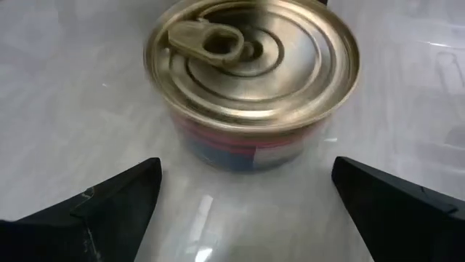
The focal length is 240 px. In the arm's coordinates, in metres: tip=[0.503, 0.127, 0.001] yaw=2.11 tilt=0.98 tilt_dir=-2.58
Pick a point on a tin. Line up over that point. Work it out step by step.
Tin: at (250, 80)
Going straight down, the gripper lands at: (255, 171)
Gap right in the picture ≈ -0.002 m
Gap up in the picture ≈ 0.018 m
Picture right, in the arm's axes = (cos(yaw), sin(yaw)) = (cos(2.11), sin(2.11)) = (-0.513, 0.858)
Picture up, in the arm's axes = (-sin(yaw), cos(yaw)) = (-0.858, -0.513)
Move = gap right × picture right + gap up × picture up = -0.002 × (-0.513, 0.858) + 0.018 × (-0.858, -0.513) = (-0.014, -0.011) m
Target = tip + move = (0.503, 0.127) + (-0.014, -0.011) = (0.489, 0.116) m
Distance to move = √((-0.014)² + (-0.011)²) = 0.018 m
Lined up already (within 0.02 m)? 0.018 < 0.02, so yes
